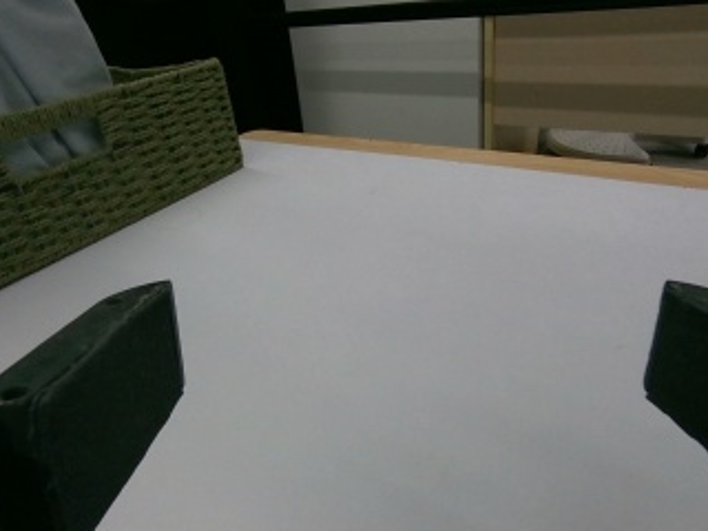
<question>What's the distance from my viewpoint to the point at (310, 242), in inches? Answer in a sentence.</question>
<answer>The camera is separated from the point at (310, 242) by 15.3in.</answer>
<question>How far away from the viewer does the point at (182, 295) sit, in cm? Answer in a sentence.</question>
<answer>From the viewpoint of this photo, the point at (182, 295) is 34.5cm away.</answer>
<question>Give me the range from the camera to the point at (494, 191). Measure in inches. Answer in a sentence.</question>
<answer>The point at (494, 191) sits 16.7in from the camera.</answer>
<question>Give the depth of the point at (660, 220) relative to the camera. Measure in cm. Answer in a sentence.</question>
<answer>The point at (660, 220) appears at a camera distance of 34.6cm.</answer>
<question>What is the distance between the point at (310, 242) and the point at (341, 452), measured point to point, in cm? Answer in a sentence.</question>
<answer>A straight line from the point at (310, 242) to the point at (341, 452) would be 20.3cm long.</answer>
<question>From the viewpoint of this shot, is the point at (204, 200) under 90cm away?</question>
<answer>yep</answer>
